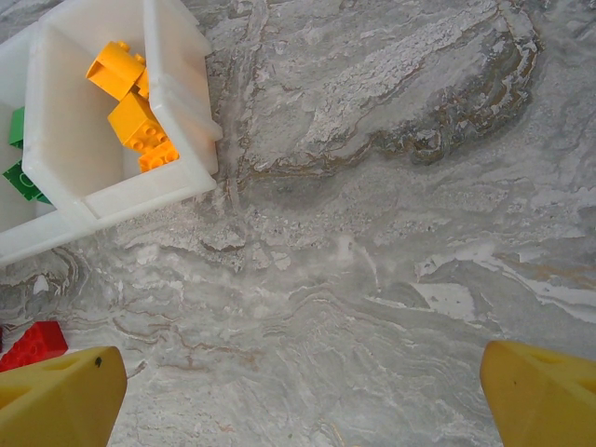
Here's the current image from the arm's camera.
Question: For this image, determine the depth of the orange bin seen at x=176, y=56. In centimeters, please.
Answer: 26.9 cm

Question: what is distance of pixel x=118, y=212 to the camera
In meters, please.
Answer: 0.281 m

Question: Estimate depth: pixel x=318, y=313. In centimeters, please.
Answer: 23.9 cm

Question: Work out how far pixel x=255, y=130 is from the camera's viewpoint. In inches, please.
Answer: 11.5 in

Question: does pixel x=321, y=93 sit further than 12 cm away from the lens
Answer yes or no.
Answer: yes

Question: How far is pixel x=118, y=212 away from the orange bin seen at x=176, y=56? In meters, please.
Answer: 0.127 m

